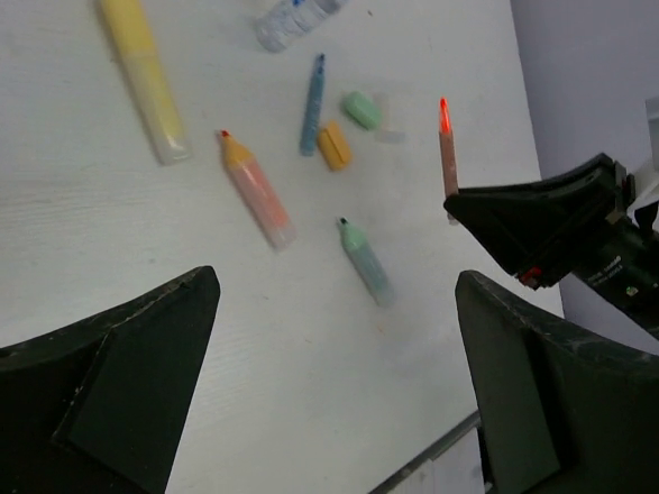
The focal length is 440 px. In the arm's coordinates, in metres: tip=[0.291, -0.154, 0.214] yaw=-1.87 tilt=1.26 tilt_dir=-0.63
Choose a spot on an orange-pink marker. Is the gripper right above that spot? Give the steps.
Orange-pink marker: pixel (250, 180)
Going straight down, the gripper lands at: (132, 302)
Gap right in the image: about 0.072 m
Gap up in the image: about 0.098 m
Image right, in the arm's axes = (cos(yaw), sin(yaw)) = (cos(-1.87), sin(-1.87)) = (-0.295, -0.956)
Image up, in the arm's axes = (-sin(yaw), cos(yaw)) = (0.956, -0.295)
Move = gap right * image right + gap up * image up = 0.072 * (-0.295, -0.956) + 0.098 * (0.956, -0.295) = (0.072, -0.098) m
New position = tip + move = (0.291, -0.154) + (0.072, -0.098) = (0.363, -0.252) m
Distance to move = sqrt(0.072^2 + (-0.098)^2) = 0.122 m
Lined up (within 0.02 m)? 0.122 >= 0.02, so no
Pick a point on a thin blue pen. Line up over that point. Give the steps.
Thin blue pen: pixel (310, 129)
Going straight down, the gripper lands at: (132, 302)
Gap right in the image: about 0.130 m
Gap up in the image: about 0.161 m
Image right, in the arm's axes = (cos(yaw), sin(yaw)) = (cos(-1.87), sin(-1.87)) = (-0.295, -0.956)
Image up, in the arm's axes = (-sin(yaw), cos(yaw)) = (0.956, -0.295)
Move = gap right * image right + gap up * image up = 0.130 * (-0.295, -0.956) + 0.161 * (0.956, -0.295) = (0.116, -0.172) m
New position = tip + move = (0.291, -0.154) + (0.116, -0.172) = (0.407, -0.326) m
Distance to move = sqrt(0.116^2 + (-0.172)^2) = 0.207 m
Lined up to begin with (within 0.02 m)? 0.207 >= 0.02, so no
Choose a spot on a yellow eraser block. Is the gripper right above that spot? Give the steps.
Yellow eraser block: pixel (332, 145)
Going straight down, the gripper lands at: (132, 302)
Gap right in the image: about 0.153 m
Gap up in the image: about 0.150 m
Image right, in the arm's axes = (cos(yaw), sin(yaw)) = (cos(-1.87), sin(-1.87)) = (-0.295, -0.956)
Image up, in the arm's axes = (-sin(yaw), cos(yaw)) = (0.956, -0.295)
Move = gap right * image right + gap up * image up = 0.153 * (-0.295, -0.956) + 0.150 * (0.956, -0.295) = (0.098, -0.191) m
New position = tip + move = (0.291, -0.154) + (0.098, -0.191) = (0.389, -0.345) m
Distance to move = sqrt(0.098^2 + (-0.191)^2) = 0.215 m
Lined up (within 0.02 m)? 0.215 >= 0.02, so no
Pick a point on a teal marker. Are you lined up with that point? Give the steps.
Teal marker: pixel (355, 244)
Going straight down, the gripper lands at: (132, 302)
Gap right in the image: about 0.189 m
Gap up in the image: about 0.063 m
Image right, in the arm's axes = (cos(yaw), sin(yaw)) = (cos(-1.87), sin(-1.87)) = (-0.295, -0.956)
Image up, in the arm's axes = (-sin(yaw), cos(yaw)) = (0.956, -0.295)
Move = gap right * image right + gap up * image up = 0.189 * (-0.295, -0.956) + 0.063 * (0.956, -0.295) = (0.004, -0.199) m
New position = tip + move = (0.291, -0.154) + (0.004, -0.199) = (0.295, -0.353) m
Distance to move = sqrt(0.004^2 + (-0.199)^2) = 0.199 m
Lined up (within 0.02 m)? 0.199 >= 0.02, so no
